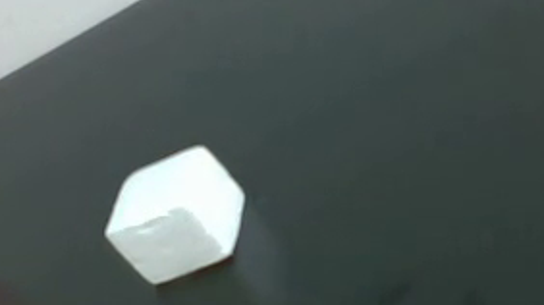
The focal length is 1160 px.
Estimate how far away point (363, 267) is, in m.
0.355
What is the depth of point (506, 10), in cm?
41.0
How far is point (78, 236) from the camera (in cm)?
46.1
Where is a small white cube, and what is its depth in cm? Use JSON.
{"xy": [176, 215], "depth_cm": 38.4}
